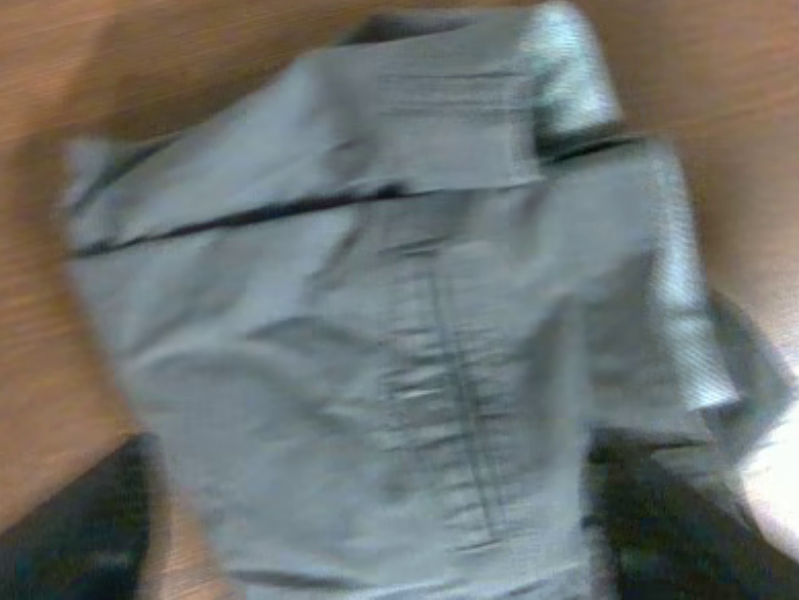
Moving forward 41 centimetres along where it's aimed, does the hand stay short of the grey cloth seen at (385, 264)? No.
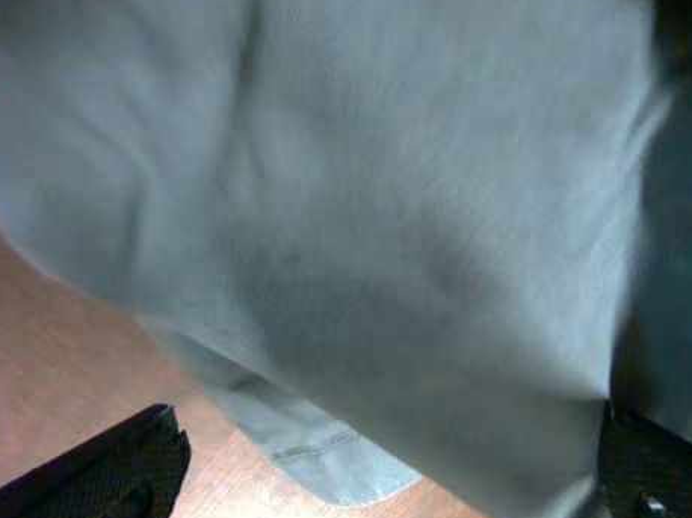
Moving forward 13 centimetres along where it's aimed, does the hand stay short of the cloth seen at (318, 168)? No.
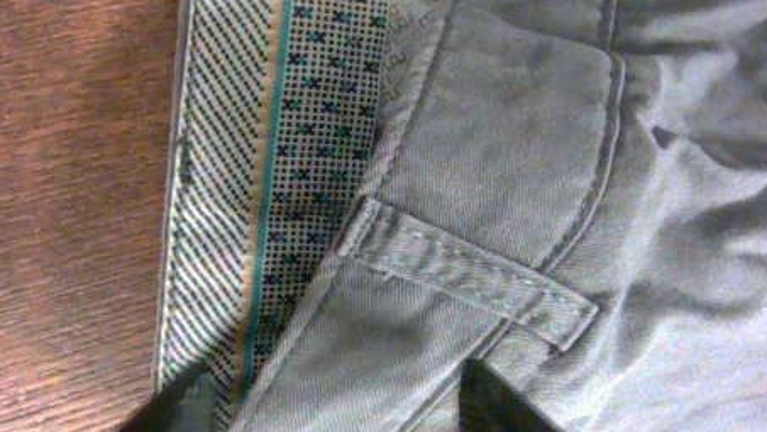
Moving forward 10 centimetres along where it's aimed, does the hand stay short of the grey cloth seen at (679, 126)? No.
